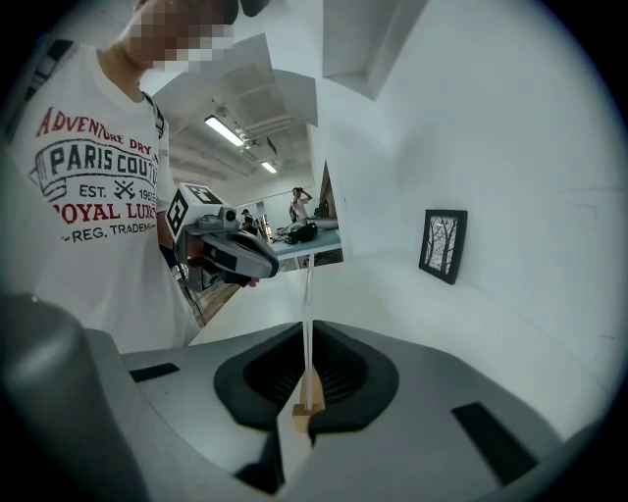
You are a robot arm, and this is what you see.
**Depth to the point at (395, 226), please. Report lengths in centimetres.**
The camera is 48.8 centimetres from the point at (395, 226).

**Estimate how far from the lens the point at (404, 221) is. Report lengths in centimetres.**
The point at (404, 221) sits about 45.3 centimetres away.

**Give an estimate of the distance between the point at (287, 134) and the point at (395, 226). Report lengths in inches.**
Just about 147.6 inches.

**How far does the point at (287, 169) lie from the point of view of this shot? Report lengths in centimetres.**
Approximately 439.6 centimetres.

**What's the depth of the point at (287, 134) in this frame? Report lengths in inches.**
118.2 inches.

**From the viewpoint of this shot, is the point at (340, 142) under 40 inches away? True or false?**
true

